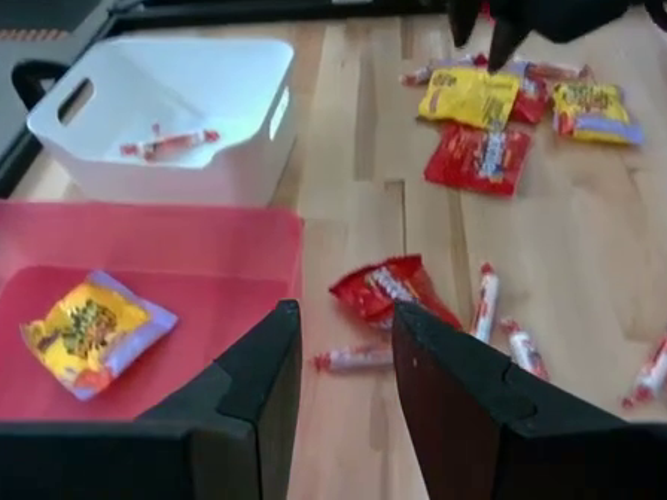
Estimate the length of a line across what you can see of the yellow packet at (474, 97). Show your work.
Physical span ~ 7.8 cm
Opposite edges: (428, 89), (513, 104)
Apparent span = sqrt((513 - 428)**2 + (104 - 89)**2) = 86 px
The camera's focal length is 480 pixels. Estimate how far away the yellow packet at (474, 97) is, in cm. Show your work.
Depth = focal length * physical span / apparent span = 480 * 7.8 / 86 = 43.5 cm
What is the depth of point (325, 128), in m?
0.46
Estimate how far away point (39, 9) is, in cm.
285.7
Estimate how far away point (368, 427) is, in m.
0.28
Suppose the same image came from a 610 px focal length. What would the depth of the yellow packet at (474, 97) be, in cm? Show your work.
Depth = focal length * physical span / apparent span = 610 * 7.8 / 86 = 55.3 cm
